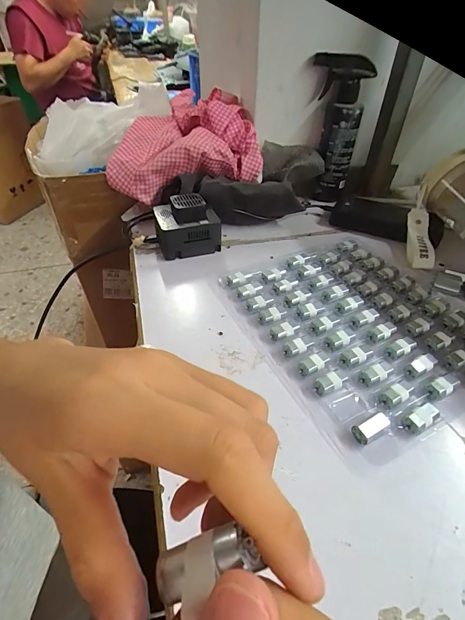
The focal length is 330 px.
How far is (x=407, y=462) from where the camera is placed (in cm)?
24.6

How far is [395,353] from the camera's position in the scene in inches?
12.45

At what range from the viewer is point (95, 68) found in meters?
1.783

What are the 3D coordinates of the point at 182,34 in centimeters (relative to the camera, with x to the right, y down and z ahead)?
(-29.5, -161.5, 196.6)

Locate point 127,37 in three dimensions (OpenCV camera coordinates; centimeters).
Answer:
(-65.9, -170.9, 210.3)

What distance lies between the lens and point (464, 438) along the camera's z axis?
26.4 cm

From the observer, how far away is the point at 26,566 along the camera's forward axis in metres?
0.242

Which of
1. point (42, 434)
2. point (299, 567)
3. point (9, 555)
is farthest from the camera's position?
point (9, 555)

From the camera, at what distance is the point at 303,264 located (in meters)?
0.420

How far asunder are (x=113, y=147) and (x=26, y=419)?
52.9 centimetres

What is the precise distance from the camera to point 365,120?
53.0 centimetres

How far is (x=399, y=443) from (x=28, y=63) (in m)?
1.951

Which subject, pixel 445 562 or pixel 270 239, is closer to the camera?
pixel 445 562

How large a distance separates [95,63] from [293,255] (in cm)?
198.3

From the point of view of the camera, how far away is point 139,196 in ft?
1.633

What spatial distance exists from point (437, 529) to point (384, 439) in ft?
0.199

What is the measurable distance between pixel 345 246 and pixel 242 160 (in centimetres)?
21.9

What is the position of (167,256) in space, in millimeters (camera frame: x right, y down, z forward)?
(-84, -69, 435)

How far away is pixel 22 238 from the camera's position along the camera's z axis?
1.816 meters

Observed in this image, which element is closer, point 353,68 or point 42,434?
point 42,434

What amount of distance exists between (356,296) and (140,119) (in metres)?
0.472

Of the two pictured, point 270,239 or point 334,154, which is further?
point 334,154

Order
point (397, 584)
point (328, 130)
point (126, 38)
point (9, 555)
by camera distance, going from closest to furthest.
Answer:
point (397, 584)
point (9, 555)
point (328, 130)
point (126, 38)
